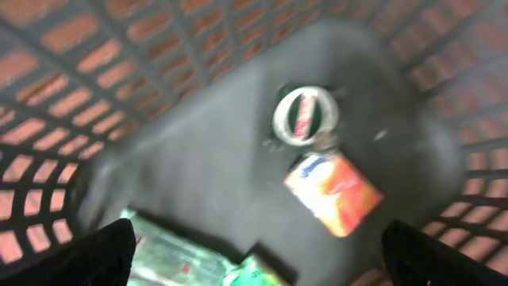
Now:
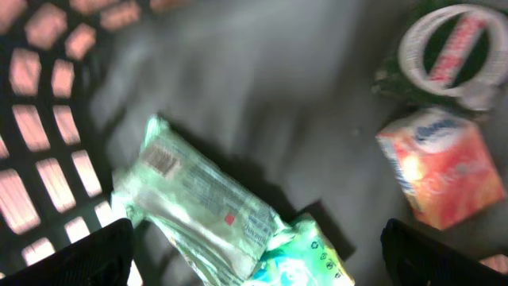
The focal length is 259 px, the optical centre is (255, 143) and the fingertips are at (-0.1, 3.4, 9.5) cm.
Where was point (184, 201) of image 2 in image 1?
[149, 264]
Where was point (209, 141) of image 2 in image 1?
[167, 217]
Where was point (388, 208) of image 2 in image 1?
[311, 232]
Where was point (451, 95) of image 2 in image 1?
[309, 143]
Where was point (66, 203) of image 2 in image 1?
out of view
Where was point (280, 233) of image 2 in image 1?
[230, 273]
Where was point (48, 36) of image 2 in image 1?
[48, 175]
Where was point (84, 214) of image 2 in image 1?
out of view
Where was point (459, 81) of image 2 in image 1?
[311, 133]
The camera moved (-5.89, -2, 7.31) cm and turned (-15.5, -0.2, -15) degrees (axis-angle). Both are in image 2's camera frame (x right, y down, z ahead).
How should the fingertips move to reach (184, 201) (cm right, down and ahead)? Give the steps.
Match in image 1: (149, 264)
Lens distortion: small
Corrected for the turn = (149, 264) rotated by (15.5, 0.2, 15) degrees = (140, 159)
Shift in x = 140 − 184 = -44 px
Pixels from centre = 140 − 255 = -115 px
Depth = (focal length × move right − pixels from centre × move ahead) / shift = (259 × (-5.89) − (-115) × 7.31) / (-44) = (-1525.51 − (-840.65)) / (-44) = -684.86 / (-44) = 15.6 cm
Right of the camera = (x − centre x) × depth / focal length = (184 − 255) × 15.6 / 259 = -4.3 cm
Down from the camera = (y − centre y) × depth / focal length = (201 − 143) × 15.6 / 259 = 3.5 cm
Offset = (right, down, depth) − fingertips = (-4.3, 3.5, 15.6) − (-0.1, 3.4, 9.5) = (-4.2, 0.1, 6.1) cm
Would the fingertips close on that exact spot? no
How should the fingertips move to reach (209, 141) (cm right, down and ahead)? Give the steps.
Match in image 1: (167, 217)
Lens distortion: small
Corrected for the turn = (167, 217) rotated by (15.5, 0.2, 15) degrees = (164, 122)
Shift in x = 164 − 209 = -45 px
Pixels from centre = 164 − 255 = -91 px
Depth = (focal length × move right − pixels from centre × move ahead) / shift = (259 × (-5.89) − (-91) × 7.31) / (-45) = (-1525.51 − (-665.21)) / (-45) = -860.3 / (-45) = 19.1 cm
Right of the camera = (x − centre x) × depth / focal length = (209 − 255) × 19.1 / 259 = -3.4 cm
Down from the camera = (y − centre y) × depth / focal length = (141 − 143) × 19.1 / 259 = -0.1 cm
Offset = (right, down, depth) − fingertips = (-3.4, -0.1, 19.1) − (-0.1, 3.4, 9.5) = (-3.3, -3.5, 9.6) cm
Would the fingertips close on that exact spot? no
